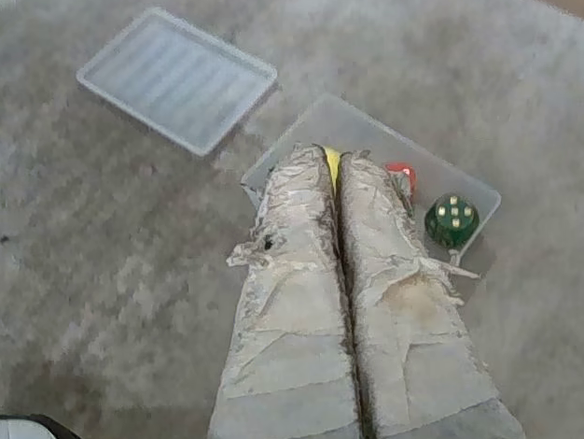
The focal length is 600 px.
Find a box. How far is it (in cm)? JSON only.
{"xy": [473, 190], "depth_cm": 73.3}
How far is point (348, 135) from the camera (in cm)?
80.3
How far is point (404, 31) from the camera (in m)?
0.931
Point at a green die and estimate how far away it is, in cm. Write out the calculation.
Pixel: (451, 220)
Edge pixels: (437, 244), (467, 199)
Size in pixels = √((467 − 437)² + (244 − 199)²) = 54 px
True size ≈ 6.4 cm
Depth = focal length × true size ÷ size in pixels = 600 × 6.4 ÷ 54 = 71.1 cm
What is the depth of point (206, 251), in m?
0.776
